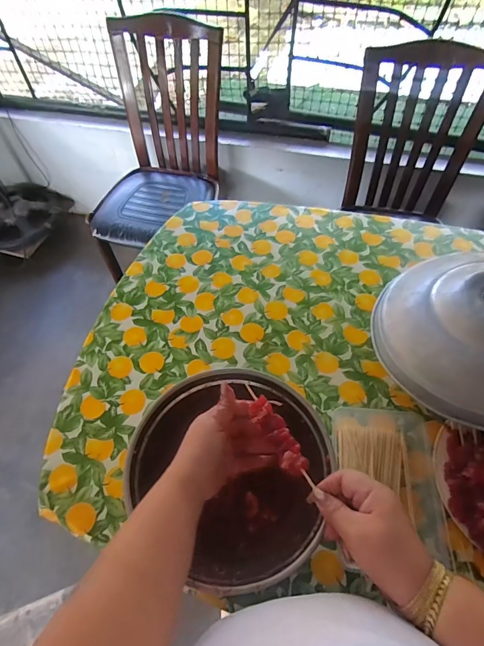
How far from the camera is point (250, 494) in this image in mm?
584

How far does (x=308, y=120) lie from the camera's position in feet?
4.954

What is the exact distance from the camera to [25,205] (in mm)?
1852

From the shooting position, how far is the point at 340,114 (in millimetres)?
1494

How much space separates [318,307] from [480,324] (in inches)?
12.20

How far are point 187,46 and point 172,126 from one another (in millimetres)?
273

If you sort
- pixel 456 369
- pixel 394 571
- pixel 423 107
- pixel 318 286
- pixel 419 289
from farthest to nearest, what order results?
1. pixel 423 107
2. pixel 318 286
3. pixel 419 289
4. pixel 456 369
5. pixel 394 571

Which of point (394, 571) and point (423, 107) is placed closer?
point (394, 571)

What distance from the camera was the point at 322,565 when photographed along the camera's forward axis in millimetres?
556

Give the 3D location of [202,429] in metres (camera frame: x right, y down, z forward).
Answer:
(-0.045, 0.121, 0.425)

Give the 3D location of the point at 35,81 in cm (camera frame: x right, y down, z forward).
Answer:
(-88.1, -103.0, 159.7)

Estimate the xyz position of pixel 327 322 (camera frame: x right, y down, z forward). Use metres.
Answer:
(0.180, -0.001, 0.787)

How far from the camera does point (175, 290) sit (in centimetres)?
83.9

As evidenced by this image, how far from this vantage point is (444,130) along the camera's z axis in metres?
1.222

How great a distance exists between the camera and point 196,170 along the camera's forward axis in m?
1.541

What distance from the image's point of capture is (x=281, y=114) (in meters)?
1.501

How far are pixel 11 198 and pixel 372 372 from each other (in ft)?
6.190

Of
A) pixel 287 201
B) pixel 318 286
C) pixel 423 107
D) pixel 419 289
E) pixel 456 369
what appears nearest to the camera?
pixel 456 369

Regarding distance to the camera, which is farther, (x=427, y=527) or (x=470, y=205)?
(x=470, y=205)

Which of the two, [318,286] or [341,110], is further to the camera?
[341,110]

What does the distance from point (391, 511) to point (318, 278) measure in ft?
1.884

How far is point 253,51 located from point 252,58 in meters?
0.023

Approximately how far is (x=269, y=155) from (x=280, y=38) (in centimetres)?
37.6
